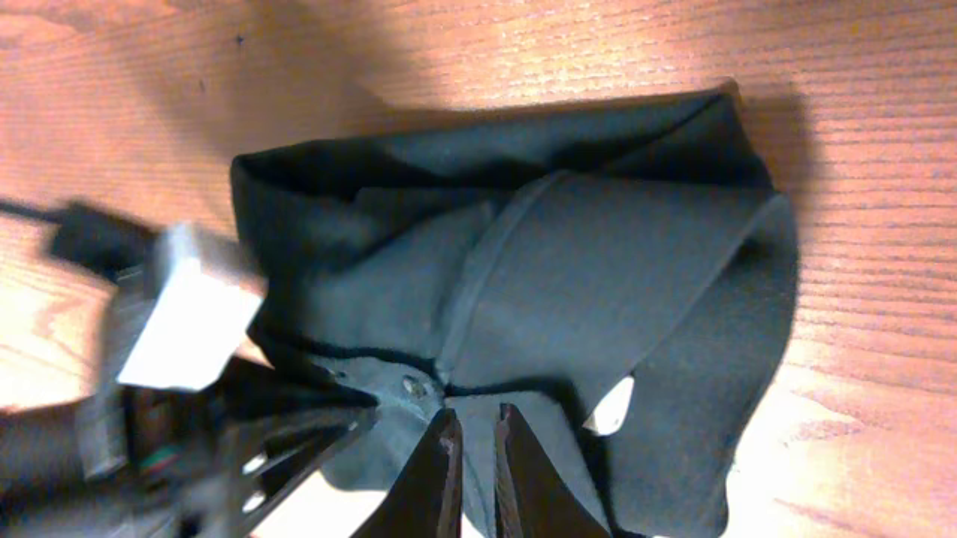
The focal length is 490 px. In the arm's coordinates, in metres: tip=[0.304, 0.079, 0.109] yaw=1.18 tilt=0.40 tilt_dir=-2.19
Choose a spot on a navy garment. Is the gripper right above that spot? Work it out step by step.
Navy garment: at (519, 260)
Spot straight below the gripper: (556, 314)
Gap right in the image ≈ -0.014 m
Gap up in the image ≈ 0.015 m
Image right, in the arm's axes = (cos(yaw), sin(yaw)) = (cos(1.18), sin(1.18)) = (0.381, 0.925)
Image up, in the arm's axes = (-sin(yaw), cos(yaw)) = (-0.925, 0.381)
Move = gap right × image right + gap up × image up = -0.014 × (0.381, 0.925) + 0.015 × (-0.925, 0.381) = (-0.019, -0.007) m
Goal = tip + move = (0.304, 0.079) + (-0.019, -0.007) = (0.285, 0.072) m
Length of the move = √((-0.019)² + (-0.007)²) = 0.02025 m
Lined up (within 0.02 m)? 0.02025 ≥ 0.02, so no
